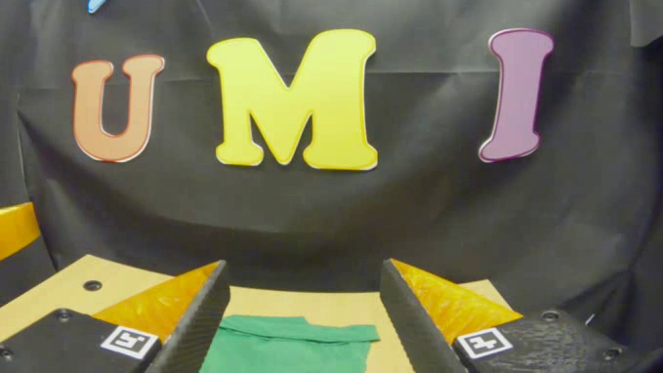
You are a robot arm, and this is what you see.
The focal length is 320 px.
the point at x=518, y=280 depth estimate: 666 millimetres
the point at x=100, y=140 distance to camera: 627 millimetres
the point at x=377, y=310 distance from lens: 661 millimetres
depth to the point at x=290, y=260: 719 millimetres
